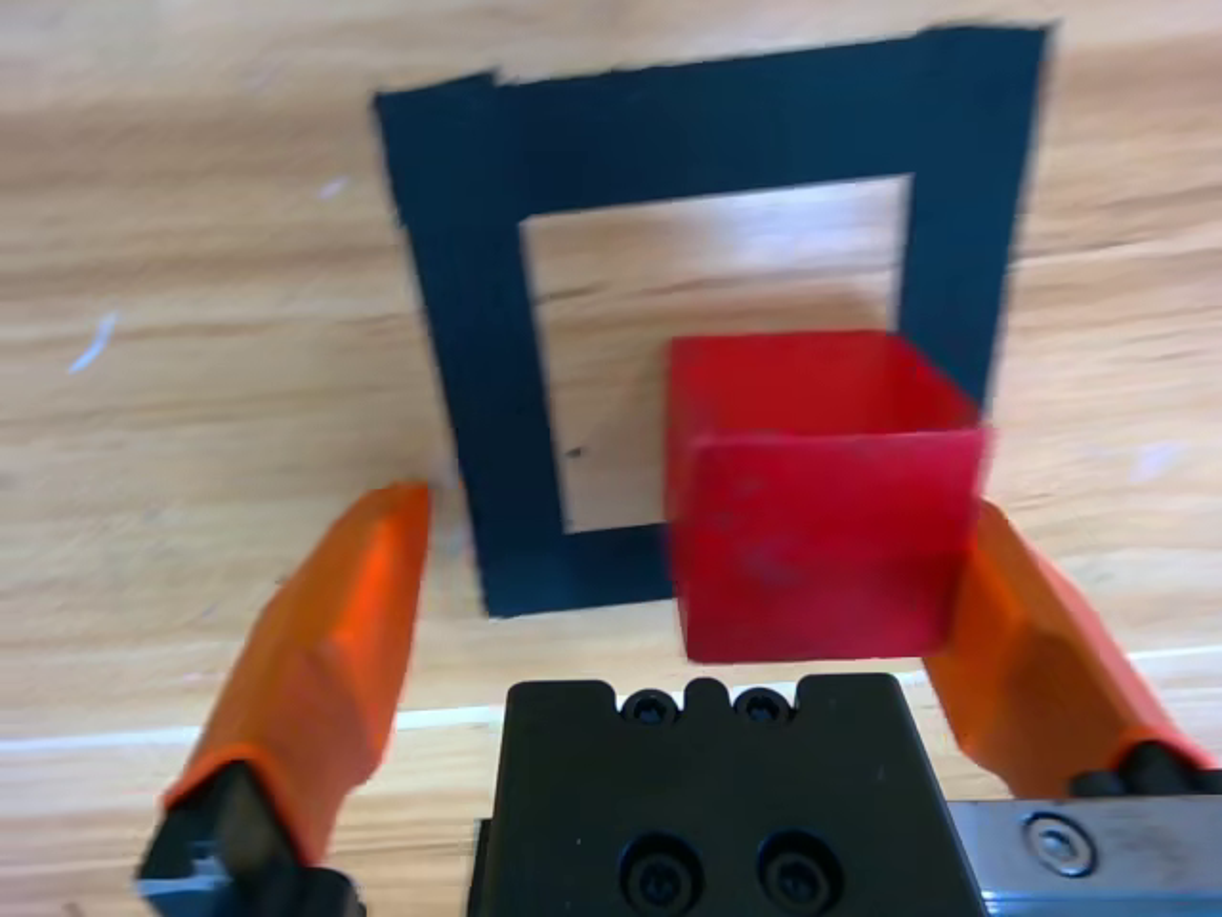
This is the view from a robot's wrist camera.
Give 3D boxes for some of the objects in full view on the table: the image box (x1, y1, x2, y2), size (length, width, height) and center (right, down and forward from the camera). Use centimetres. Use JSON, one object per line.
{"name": "red cube", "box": [664, 331, 987, 663], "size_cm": [4.1, 3.9, 4.2], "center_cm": [2.9, 0.4, 12.3]}

